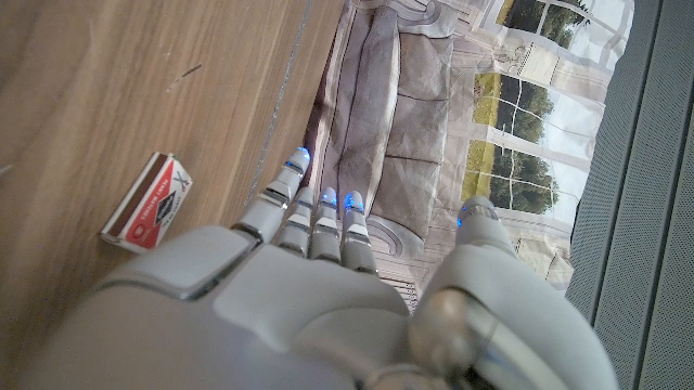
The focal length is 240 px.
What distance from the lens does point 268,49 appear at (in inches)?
10.83

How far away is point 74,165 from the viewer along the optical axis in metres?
0.111

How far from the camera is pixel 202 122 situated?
0.640 feet

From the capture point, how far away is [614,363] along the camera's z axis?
1071 mm

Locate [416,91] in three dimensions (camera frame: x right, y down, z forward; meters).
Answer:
(0.187, -0.295, 0.686)

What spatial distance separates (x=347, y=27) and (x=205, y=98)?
595mm

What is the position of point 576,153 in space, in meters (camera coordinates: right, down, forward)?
(0.652, -0.135, 0.698)

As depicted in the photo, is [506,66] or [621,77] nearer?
[506,66]

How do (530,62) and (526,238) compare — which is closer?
(526,238)

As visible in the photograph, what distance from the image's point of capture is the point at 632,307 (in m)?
1.121

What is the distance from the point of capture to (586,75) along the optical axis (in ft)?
2.376

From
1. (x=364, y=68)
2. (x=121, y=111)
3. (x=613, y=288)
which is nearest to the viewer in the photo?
(x=121, y=111)

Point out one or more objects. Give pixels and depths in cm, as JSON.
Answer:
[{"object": "small matchbox", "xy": [150, 203], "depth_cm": 14.8}]

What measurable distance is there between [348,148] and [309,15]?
12.55 inches

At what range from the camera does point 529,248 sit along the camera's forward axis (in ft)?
2.001

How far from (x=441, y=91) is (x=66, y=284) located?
76.1 centimetres

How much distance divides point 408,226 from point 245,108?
49.9 cm

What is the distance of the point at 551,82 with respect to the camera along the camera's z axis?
0.704m
